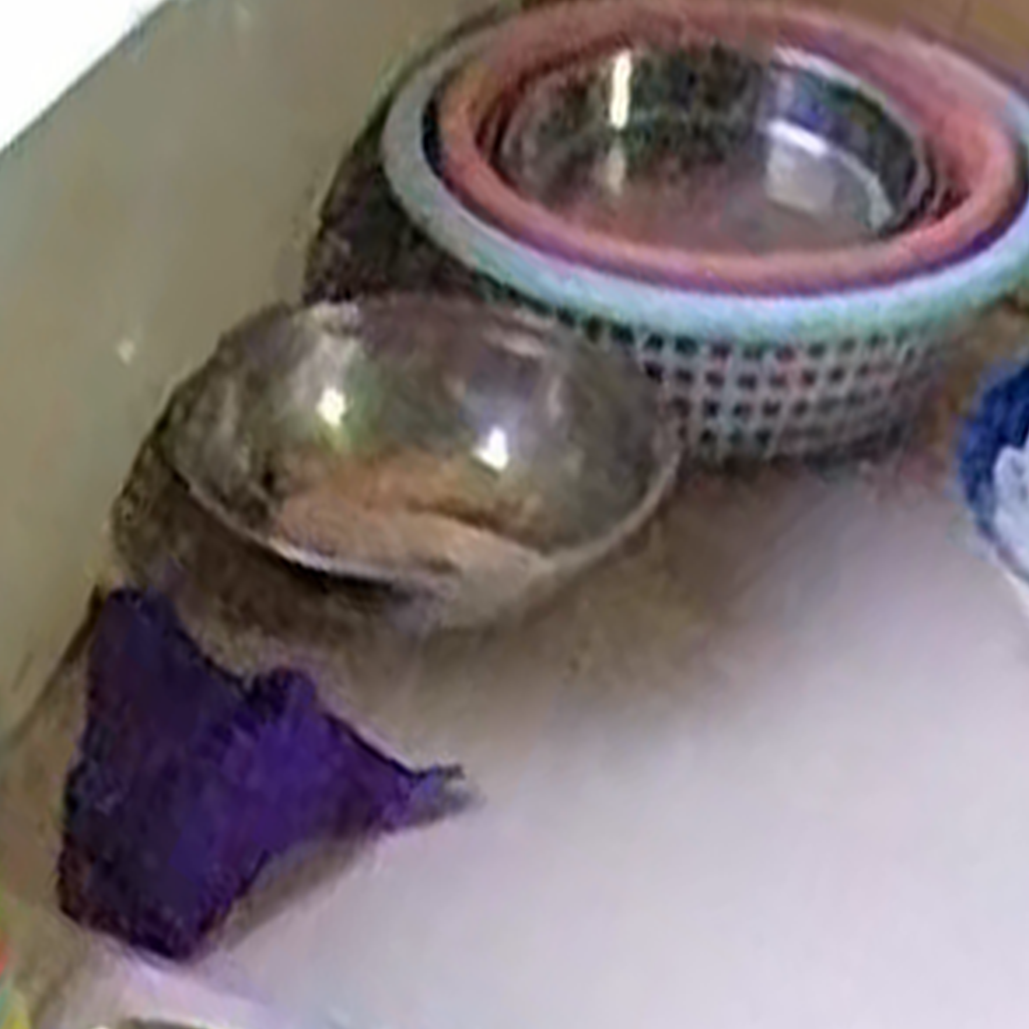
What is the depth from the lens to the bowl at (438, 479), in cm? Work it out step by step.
Edges: (143, 451), (681, 465)
Real span across the view: about 15.9 cm
Span in the image = sqrt((681 - 143)^2 + (465 - 451)^2) = 538 px
Focal length: about 2740 px
Depth = focal length * real span / span in the image = 2740 * 15.9 / 538 = 81.0 cm
